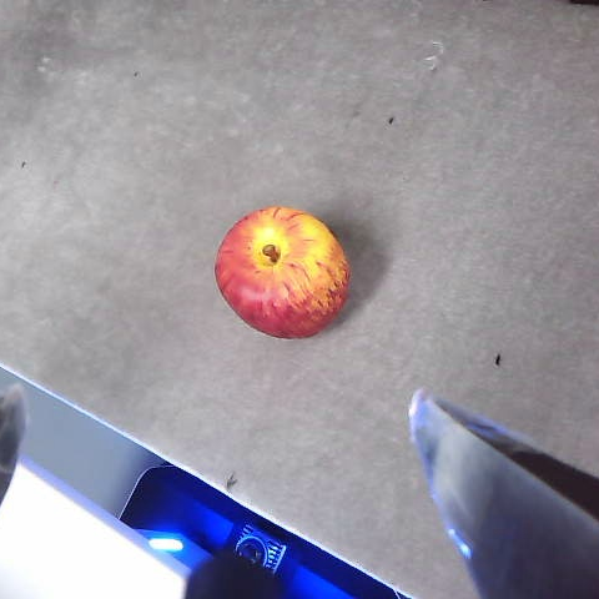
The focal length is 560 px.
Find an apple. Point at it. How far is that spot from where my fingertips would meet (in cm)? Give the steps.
Where the fingertips would meet: pixel (222, 406), depth ≈ 13.4 cm
Apple: pixel (281, 262), depth ≈ 29.7 cm
Ahead = object depth − fingertip depth = 29.7 − 13.4 = 16.3 cm
Right of the fingertips ≈ 3.1 cm
Down from the fingertips ≈ -4.4 cm
Total distance = √(ahead² + right² + down²) = √(16.3² + 3.1² + (-4.4)²) = 17.2 cm
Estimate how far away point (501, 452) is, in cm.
10.2
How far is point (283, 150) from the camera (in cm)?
39.1
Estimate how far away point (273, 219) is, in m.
0.307
